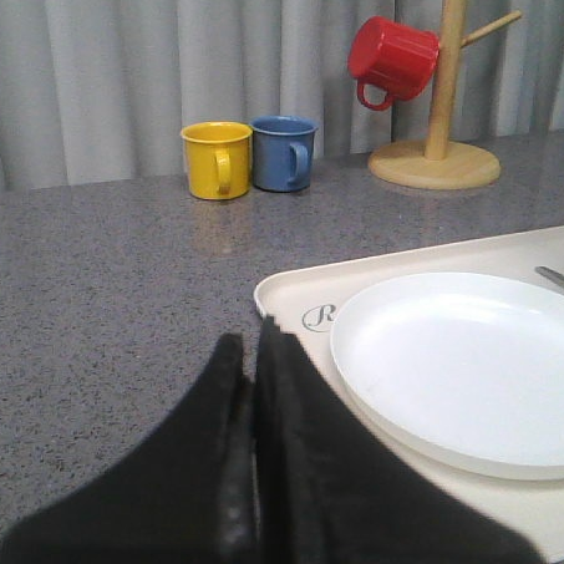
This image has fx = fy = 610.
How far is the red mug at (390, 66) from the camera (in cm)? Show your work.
Actual size ≈ 8.7 cm
Edge pixels: (350, 54), (429, 79)
Size in pixels = √((429 - 350)² + (79 - 54)²) = 83 px
Distance = focal length × actual size / size in pixels = 610 × 8.7 / 83 = 63.9 cm
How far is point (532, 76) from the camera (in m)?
0.831
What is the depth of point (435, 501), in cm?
6.5
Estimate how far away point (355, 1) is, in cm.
71.6
